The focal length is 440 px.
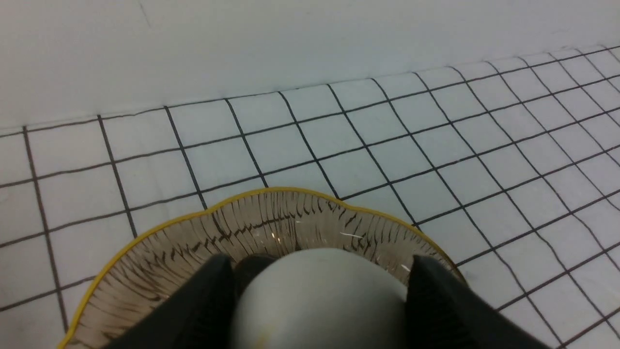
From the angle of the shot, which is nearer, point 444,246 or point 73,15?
point 73,15

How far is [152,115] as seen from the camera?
337 mm

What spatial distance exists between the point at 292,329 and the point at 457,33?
382 mm

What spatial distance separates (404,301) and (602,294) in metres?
0.305

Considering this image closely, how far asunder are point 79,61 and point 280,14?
0.443ft

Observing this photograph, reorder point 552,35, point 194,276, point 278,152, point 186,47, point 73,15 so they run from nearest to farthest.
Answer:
point 194,276 < point 73,15 < point 186,47 < point 278,152 < point 552,35

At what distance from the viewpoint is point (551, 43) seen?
1.627 feet

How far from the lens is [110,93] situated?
0.310 m

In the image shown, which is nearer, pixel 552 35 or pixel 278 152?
pixel 278 152

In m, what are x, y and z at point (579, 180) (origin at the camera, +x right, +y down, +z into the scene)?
(0.246, 0.001, 0.405)

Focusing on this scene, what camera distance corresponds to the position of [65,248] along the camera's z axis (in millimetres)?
265

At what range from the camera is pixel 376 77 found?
1.372ft

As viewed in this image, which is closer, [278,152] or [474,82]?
[278,152]

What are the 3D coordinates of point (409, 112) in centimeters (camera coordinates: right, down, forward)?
(9.0, -6.3, 40.6)

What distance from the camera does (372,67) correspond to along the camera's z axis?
402 mm

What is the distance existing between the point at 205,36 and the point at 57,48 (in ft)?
0.295

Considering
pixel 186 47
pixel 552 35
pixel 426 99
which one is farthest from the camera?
pixel 552 35

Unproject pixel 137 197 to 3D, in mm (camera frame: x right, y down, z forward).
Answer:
(-117, 12, 295)

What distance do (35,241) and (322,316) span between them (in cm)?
23.8

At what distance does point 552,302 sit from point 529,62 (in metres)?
0.291

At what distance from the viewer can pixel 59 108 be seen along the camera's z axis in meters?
0.304

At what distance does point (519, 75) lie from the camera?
0.480 m

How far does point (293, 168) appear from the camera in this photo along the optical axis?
33.9 centimetres
